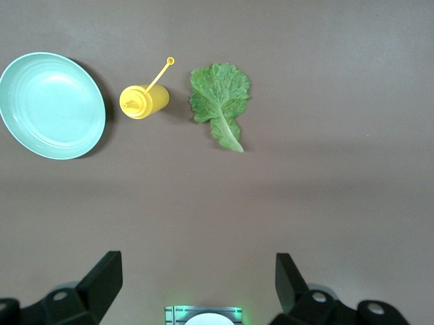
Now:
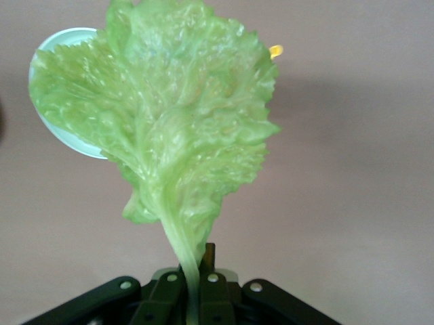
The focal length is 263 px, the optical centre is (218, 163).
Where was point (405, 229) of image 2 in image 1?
[327, 228]
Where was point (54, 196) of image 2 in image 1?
[16, 201]
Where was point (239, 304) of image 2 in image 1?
on the gripper
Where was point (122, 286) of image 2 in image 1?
on the gripper
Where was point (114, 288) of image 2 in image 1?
on the gripper
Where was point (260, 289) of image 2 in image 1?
on the gripper
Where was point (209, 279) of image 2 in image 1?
on the gripper
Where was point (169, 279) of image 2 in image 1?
on the gripper
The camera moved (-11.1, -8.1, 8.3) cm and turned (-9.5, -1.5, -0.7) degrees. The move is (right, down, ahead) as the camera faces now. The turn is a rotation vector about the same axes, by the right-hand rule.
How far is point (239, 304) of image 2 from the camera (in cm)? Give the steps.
In image 1: it moves with the camera, so can't triangulate
Estimated depth ≈ 10.7 cm
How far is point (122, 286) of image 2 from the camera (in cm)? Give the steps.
In image 1: it moves with the camera, so can't triangulate
Estimated depth ≈ 10.8 cm
